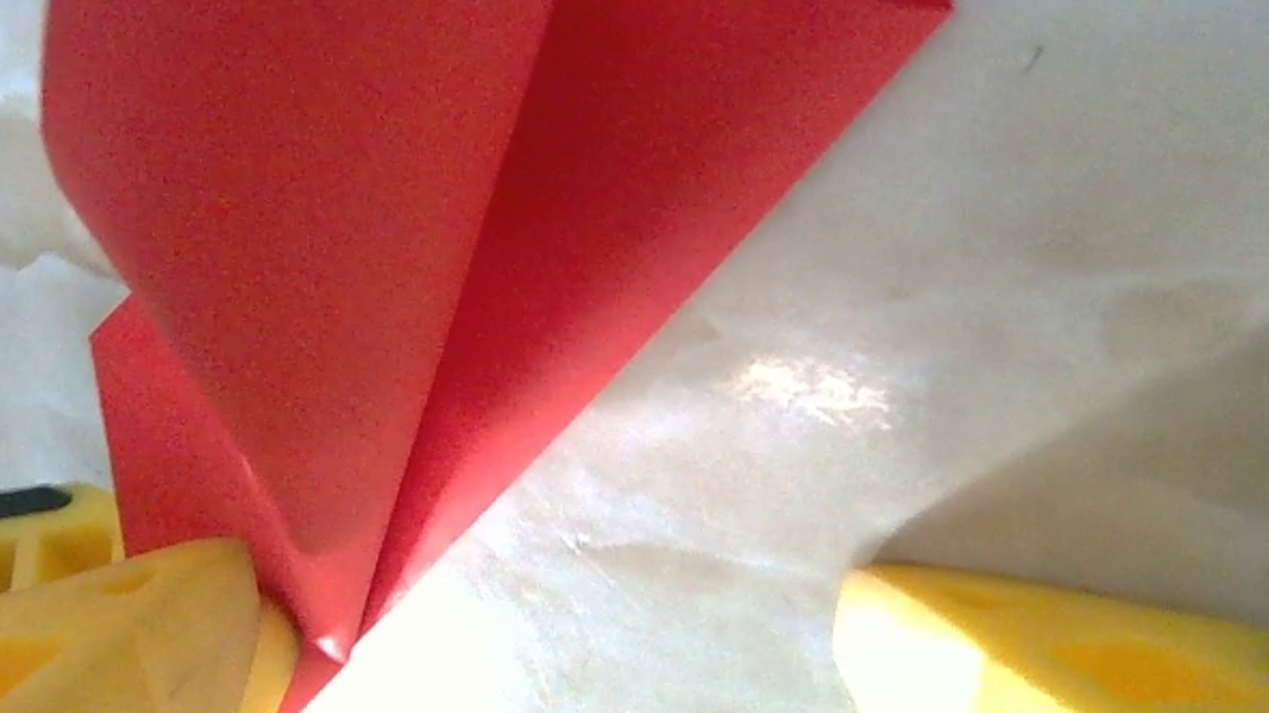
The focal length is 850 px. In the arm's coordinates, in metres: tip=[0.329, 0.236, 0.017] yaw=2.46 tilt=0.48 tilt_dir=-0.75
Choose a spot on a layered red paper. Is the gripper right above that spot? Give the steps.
Layered red paper: at (406, 140)
Going straight down, the gripper lands at: (623, 528)
Offset right in the image ≈ -0.019 m
Offset up in the image ≈ 0.048 m
Image right, in the arm's axes = (cos(yaw), sin(yaw)) = (cos(2.46), sin(2.46)) = (-0.777, 0.630)
Image up, in the arm's axes = (-sin(yaw), cos(yaw)) = (-0.630, -0.777)
Move = offset right · image right + offset up · image up = -0.019 · (-0.777, 0.630) + 0.048 · (-0.630, -0.777) = (-0.015, -0.049) m
Goal = tip + move = (0.329, 0.236) + (-0.015, -0.049) = (0.314, 0.187) m
Distance to move = √((-0.015)² + (-0.049)²) = 0.051 m
Lined up (within 0.02 m)? 0.051 ≥ 0.02, so no
